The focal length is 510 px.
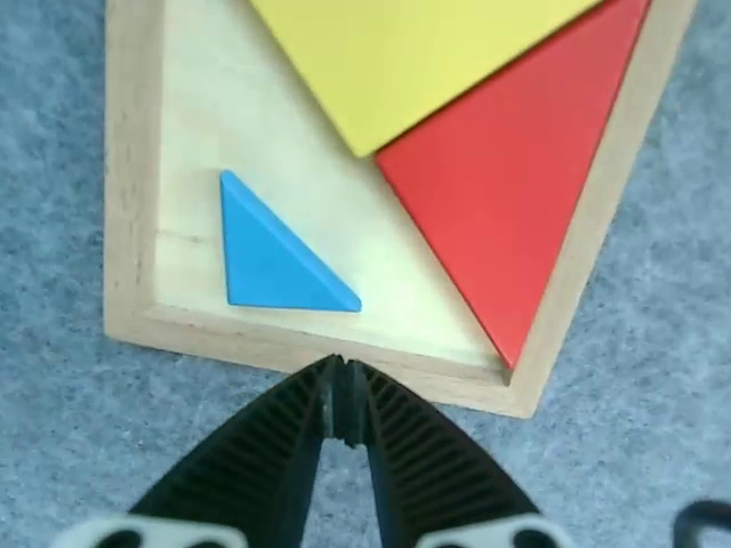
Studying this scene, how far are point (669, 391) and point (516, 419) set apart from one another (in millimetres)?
45

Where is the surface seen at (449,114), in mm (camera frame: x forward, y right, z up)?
(115, 16, 36)

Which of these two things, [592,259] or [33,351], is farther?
[33,351]

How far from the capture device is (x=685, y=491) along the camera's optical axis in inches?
6.57

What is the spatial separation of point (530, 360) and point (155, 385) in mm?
111

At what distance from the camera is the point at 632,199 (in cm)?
13.1

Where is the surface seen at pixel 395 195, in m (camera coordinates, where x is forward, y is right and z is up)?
(0.130, 0.004, 0.020)

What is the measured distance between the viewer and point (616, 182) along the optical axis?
0.399 ft

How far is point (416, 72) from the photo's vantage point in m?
0.112

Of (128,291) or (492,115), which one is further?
(128,291)

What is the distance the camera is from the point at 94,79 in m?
0.124

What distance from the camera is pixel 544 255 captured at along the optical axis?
0.128 meters

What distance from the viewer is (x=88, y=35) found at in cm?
12.0

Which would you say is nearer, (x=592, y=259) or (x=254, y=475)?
(x=254, y=475)

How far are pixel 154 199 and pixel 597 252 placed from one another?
0.113 m

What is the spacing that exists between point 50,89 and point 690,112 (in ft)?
0.504

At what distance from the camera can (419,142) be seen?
0.386ft

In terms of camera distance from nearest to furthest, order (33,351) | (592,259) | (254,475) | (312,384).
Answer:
1. (254,475)
2. (312,384)
3. (592,259)
4. (33,351)

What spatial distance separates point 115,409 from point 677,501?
0.182 m

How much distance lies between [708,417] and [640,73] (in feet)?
0.348

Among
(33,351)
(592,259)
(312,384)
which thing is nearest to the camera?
(312,384)

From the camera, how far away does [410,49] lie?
11.1 centimetres

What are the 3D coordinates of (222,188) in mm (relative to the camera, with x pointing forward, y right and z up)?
(128, -39, 21)
